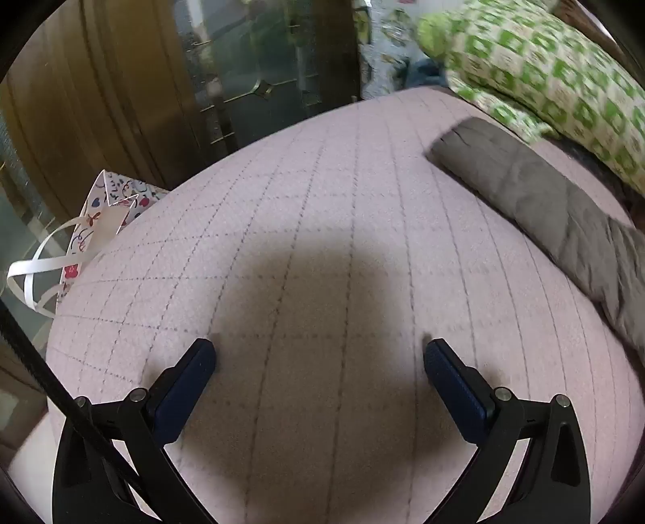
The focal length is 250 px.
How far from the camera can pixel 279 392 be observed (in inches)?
4.11

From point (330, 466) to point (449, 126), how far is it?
0.346 metres

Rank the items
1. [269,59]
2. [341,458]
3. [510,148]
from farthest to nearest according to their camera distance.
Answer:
[269,59]
[510,148]
[341,458]

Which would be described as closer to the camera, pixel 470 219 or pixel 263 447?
pixel 263 447

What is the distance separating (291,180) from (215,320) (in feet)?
0.436

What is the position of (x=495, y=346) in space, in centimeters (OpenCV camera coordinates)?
(9.2, 4.1, 10.2)

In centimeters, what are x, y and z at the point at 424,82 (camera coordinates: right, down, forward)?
(25.7, -46.7, 44.9)

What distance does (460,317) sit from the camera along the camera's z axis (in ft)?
0.380

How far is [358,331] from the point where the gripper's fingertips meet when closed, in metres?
0.022

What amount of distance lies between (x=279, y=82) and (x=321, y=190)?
56.6cm

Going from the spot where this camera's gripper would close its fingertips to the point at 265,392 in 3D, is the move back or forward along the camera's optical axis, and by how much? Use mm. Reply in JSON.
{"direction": "back", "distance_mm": 26}

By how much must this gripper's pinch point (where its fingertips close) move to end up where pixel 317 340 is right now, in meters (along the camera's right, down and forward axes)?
(-0.002, 0.001, -0.012)

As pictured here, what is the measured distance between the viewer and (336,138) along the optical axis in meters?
0.244

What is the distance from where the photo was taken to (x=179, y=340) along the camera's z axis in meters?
0.124

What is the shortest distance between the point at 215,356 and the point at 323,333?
0.056 metres

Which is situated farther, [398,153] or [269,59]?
[269,59]

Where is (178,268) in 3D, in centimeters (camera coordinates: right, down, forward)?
(-10.3, 0.0, 15.7)

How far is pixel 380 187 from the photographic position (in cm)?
18.6

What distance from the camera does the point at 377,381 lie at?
0.339 ft

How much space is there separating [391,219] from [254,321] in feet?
0.361

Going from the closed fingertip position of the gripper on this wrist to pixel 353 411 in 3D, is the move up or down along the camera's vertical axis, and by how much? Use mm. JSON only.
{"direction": "down", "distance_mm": 28}

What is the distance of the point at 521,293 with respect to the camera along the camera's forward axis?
11.6 cm

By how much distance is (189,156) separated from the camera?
1.671 ft

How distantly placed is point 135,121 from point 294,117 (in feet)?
1.425

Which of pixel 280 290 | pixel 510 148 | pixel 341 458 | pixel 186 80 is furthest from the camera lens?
pixel 186 80

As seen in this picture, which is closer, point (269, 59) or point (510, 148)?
point (510, 148)

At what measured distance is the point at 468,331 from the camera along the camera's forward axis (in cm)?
11.1
